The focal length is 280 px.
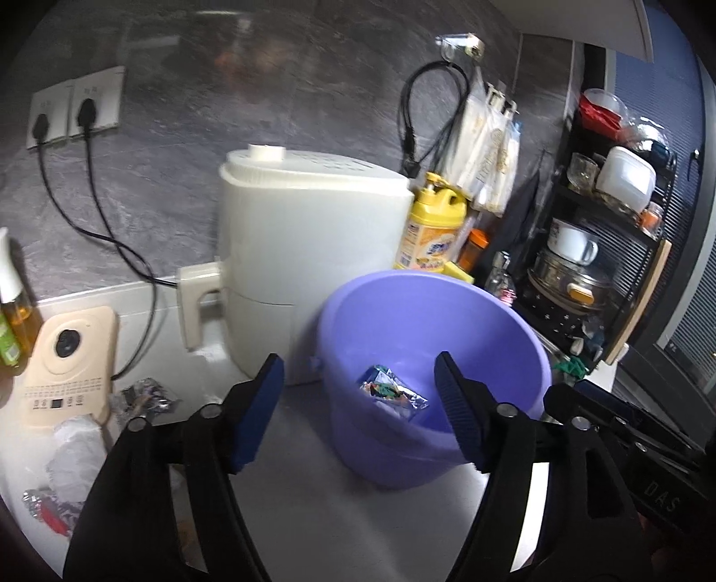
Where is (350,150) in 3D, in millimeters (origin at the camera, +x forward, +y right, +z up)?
(437, -12, 239)

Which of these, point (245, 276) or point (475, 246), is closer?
point (245, 276)

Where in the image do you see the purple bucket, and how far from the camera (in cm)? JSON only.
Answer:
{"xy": [514, 340], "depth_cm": 23.1}

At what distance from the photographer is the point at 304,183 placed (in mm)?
200

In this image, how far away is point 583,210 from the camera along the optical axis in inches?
21.98

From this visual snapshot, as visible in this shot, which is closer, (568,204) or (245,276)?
(245,276)

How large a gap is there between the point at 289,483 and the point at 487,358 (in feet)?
0.798

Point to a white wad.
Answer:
[73,447]

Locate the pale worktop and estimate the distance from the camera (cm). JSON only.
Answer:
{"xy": [313, 515], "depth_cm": 19.4}

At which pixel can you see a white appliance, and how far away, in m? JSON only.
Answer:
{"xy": [308, 251], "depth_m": 0.230}

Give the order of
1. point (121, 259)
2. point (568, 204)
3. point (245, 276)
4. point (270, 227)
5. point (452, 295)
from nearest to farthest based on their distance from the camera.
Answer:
point (270, 227) → point (245, 276) → point (452, 295) → point (121, 259) → point (568, 204)

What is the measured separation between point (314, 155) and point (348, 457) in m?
0.354

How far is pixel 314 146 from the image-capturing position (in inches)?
15.81

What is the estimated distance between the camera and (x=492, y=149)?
1.600 ft

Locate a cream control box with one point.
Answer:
[69, 362]

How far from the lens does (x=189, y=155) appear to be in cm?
30.3

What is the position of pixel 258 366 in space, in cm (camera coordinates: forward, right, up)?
(29.6, -11.5, -9.2)

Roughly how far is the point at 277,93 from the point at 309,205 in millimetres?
259

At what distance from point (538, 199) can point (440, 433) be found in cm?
66.9

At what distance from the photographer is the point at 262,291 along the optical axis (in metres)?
0.242

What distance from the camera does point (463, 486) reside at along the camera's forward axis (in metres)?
0.237

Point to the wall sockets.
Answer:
[76, 106]

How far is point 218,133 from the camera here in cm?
30.9
